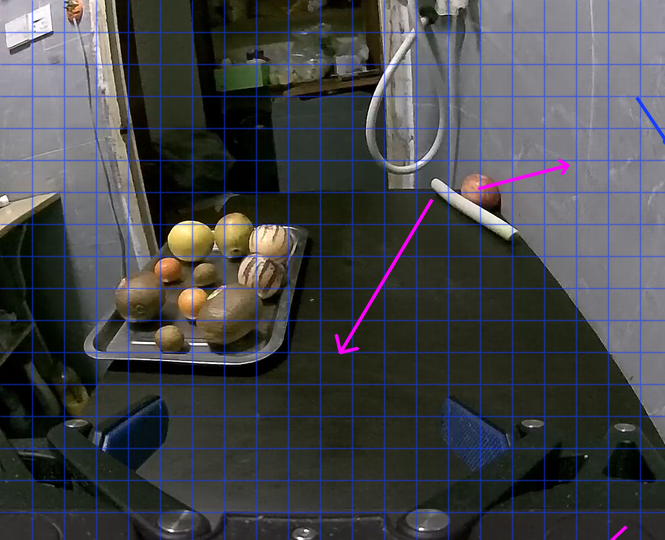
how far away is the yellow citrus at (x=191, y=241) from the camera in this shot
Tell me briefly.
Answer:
51.8 cm from the camera.
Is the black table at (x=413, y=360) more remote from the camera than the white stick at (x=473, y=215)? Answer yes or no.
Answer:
No
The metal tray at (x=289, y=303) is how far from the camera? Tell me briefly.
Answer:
I'd estimate 41.8 cm.
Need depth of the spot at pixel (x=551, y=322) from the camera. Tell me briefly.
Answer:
The depth is 39.0 cm.
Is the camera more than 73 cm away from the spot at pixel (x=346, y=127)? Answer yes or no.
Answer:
Yes
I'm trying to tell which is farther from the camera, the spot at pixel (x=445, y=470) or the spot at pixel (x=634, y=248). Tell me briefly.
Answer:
the spot at pixel (x=634, y=248)
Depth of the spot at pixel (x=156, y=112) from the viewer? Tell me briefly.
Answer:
Roughly 181.8 cm.
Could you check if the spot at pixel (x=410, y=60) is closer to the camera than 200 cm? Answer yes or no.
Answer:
Yes
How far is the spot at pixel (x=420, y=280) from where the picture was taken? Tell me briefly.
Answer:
I'd estimate 47.7 cm.
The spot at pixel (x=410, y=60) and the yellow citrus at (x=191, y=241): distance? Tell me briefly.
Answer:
Approximately 68.5 cm.
